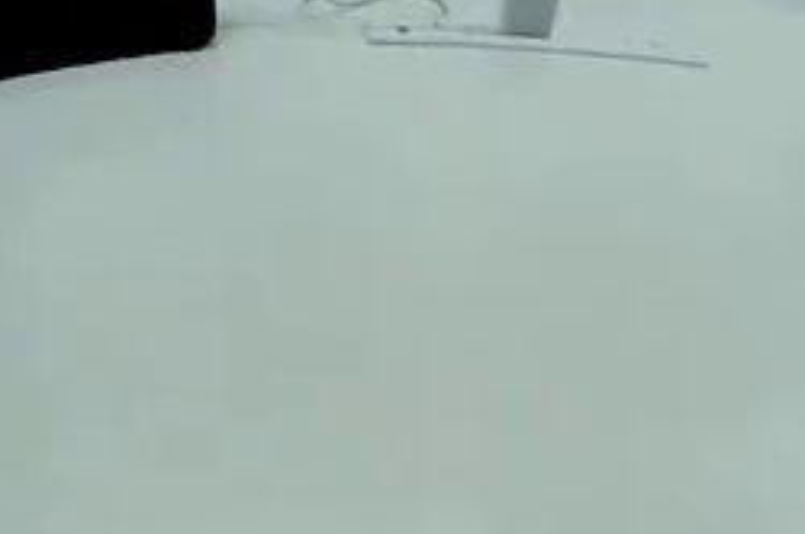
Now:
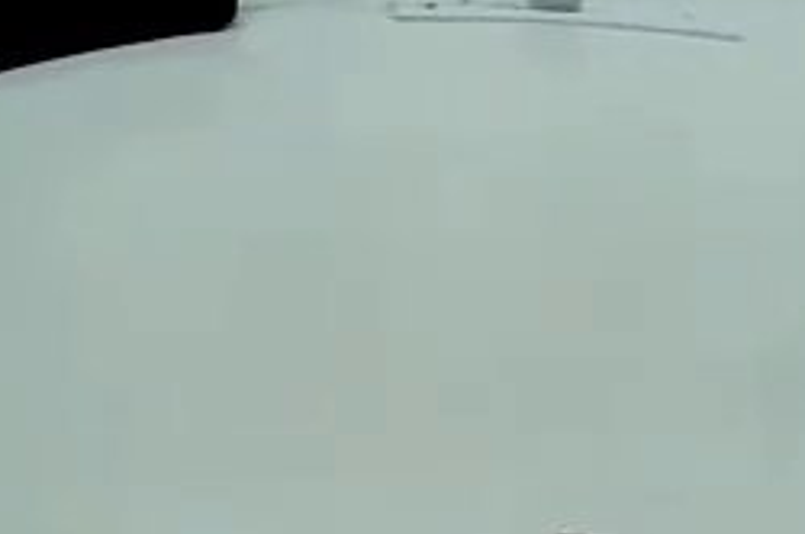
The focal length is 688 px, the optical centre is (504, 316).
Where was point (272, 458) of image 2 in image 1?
[250, 484]
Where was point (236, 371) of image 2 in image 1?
[216, 399]
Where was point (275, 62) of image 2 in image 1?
[253, 82]
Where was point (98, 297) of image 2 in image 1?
[83, 323]
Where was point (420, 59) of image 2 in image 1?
[394, 85]
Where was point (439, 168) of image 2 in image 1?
[410, 200]
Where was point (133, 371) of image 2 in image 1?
[118, 397]
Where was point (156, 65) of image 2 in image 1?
[136, 84]
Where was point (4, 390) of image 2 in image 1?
out of view
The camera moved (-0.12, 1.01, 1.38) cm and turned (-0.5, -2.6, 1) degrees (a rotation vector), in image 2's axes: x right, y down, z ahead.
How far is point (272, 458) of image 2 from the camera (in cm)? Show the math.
In image 1: (250, 484)
Lens distortion: too large to triangulate
Depth ≈ 18.1 cm
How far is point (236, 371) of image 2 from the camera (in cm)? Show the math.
In image 1: (216, 399)
Lens distortion: too large to triangulate
Depth ≈ 20.2 cm
